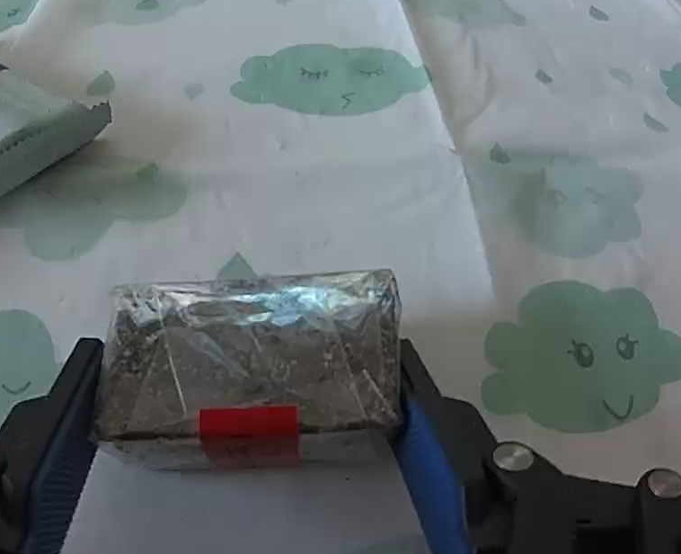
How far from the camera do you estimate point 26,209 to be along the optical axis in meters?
0.153

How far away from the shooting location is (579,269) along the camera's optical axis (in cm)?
15.2

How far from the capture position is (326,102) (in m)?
0.185

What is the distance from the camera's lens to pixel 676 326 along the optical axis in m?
0.142

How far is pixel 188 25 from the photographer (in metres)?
0.210

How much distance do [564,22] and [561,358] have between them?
0.171 m

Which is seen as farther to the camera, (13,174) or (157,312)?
(13,174)

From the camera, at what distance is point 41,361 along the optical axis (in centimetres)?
12.7

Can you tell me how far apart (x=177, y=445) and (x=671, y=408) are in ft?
0.410

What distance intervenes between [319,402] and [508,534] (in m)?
0.044

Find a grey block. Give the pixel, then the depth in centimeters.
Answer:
[252, 352], 10.4 centimeters

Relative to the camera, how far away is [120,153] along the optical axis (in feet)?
0.552

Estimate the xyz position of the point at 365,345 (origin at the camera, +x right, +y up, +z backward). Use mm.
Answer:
(5, -13, -106)

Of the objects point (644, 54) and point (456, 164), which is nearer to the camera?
point (456, 164)

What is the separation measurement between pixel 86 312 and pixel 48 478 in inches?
2.90

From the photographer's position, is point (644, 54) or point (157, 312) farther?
point (644, 54)

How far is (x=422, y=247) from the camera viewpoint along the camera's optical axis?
15.3cm

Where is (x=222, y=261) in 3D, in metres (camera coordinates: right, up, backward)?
(-0.032, 0.004, -0.148)
